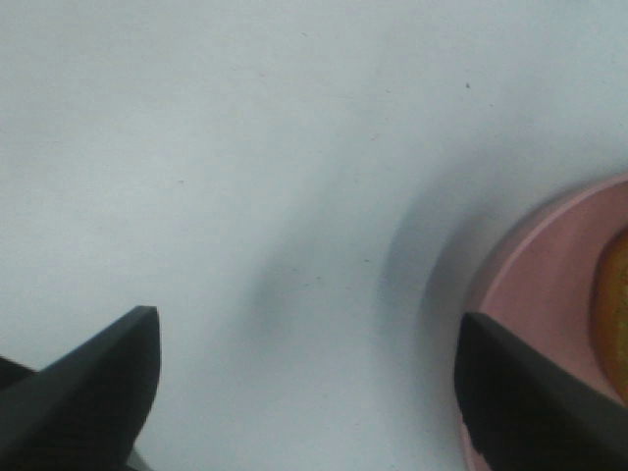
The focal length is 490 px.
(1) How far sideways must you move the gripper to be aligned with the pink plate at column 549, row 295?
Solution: 115 mm right
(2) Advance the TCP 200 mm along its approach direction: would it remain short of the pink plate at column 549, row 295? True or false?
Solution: false
